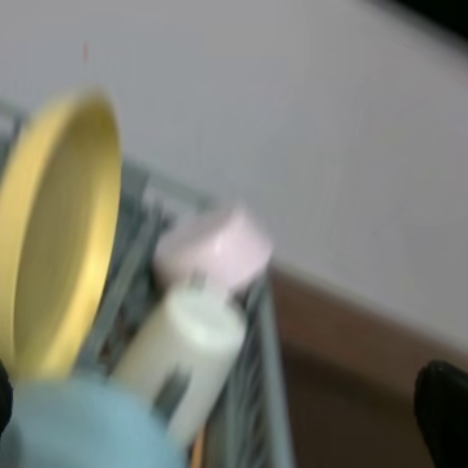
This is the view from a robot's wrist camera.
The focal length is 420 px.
Looking down from my wrist, is the white cup @ [186, 345] off to my left? True or false? Answer: True
Verify: TCP axis passes within 2 inches of the small round pale pinkish-white cup @ [212, 254]. True or false? Answer: False
Would the white cup @ [186, 345] remain out ahead of the end effector after it moves 2 inches forward? True or false? Answer: True
